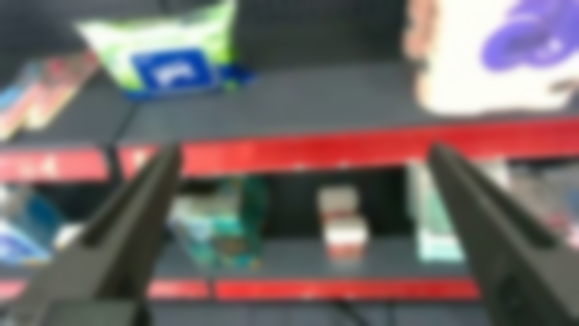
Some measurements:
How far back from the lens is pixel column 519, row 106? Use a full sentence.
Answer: From the look of it, pixel column 519, row 106 is 329 mm from the camera.
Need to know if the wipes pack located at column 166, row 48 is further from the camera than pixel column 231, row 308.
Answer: no
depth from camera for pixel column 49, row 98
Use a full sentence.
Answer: The picture puts pixel column 49, row 98 at a depth of 464 mm.
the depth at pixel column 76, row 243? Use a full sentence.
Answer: Looking through the camera, pixel column 76, row 243 is about 80 mm away.
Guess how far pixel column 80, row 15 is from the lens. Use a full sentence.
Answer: The z-distance from the camera to pixel column 80, row 15 is 569 mm.
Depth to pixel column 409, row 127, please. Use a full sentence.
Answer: From the look of it, pixel column 409, row 127 is 348 mm from the camera.
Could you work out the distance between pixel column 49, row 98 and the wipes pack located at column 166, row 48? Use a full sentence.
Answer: distance from pixel column 49, row 98 to the wipes pack located at column 166, row 48 is roughly 226 mm
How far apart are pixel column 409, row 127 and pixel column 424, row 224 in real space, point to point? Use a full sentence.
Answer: The vector from pixel column 409, row 127 to pixel column 424, row 224 has a length of 373 mm.
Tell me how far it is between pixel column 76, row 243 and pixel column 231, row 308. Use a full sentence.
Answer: The 3D distance between pixel column 76, row 243 and pixel column 231, row 308 comes to 1010 mm.
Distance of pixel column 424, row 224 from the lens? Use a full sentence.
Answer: The camera depth at pixel column 424, row 224 is 651 mm.
